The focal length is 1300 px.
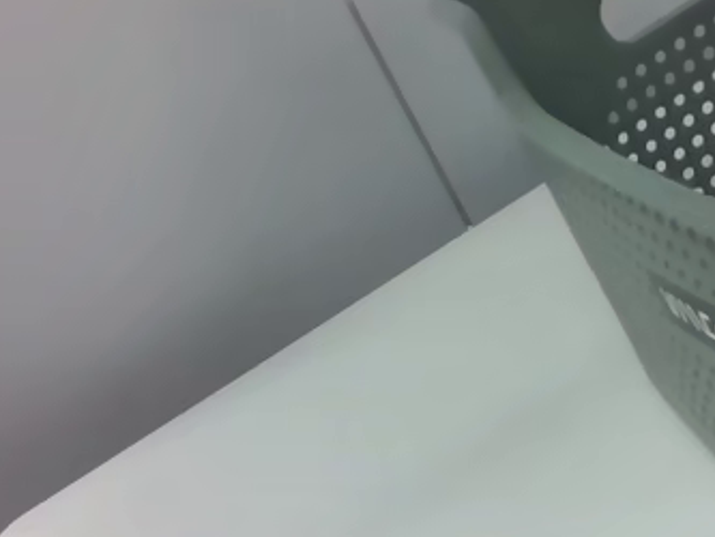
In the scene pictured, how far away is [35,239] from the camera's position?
86.4 centimetres

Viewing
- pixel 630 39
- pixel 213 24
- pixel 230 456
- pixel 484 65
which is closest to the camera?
pixel 484 65

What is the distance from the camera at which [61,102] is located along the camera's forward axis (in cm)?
83.2

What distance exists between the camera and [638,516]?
0.485 metres

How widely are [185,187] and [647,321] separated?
46.3 centimetres

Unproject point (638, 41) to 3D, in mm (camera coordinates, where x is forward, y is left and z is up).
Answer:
(546, -118, 95)

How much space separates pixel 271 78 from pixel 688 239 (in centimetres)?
51.8

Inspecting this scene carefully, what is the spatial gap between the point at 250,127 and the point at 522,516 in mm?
402

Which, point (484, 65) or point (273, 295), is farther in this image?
point (273, 295)

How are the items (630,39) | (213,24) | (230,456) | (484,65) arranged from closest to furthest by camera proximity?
(484,65) → (630,39) → (230,456) → (213,24)

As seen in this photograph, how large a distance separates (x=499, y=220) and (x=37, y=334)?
323 millimetres

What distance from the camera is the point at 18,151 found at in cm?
84.0

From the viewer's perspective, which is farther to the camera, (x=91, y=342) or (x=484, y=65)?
(x=91, y=342)

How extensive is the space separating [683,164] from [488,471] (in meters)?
0.159

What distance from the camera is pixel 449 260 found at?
2.541 feet

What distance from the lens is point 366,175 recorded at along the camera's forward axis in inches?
34.21

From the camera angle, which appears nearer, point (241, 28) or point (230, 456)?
point (230, 456)

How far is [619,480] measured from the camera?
0.510m

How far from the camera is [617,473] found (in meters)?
0.514

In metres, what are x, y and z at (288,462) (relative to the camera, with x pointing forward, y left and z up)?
(0.662, 0.035, -0.099)

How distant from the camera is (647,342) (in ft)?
1.573

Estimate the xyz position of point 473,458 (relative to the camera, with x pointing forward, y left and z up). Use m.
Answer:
(0.578, -0.052, -0.085)

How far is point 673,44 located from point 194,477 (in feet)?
1.112
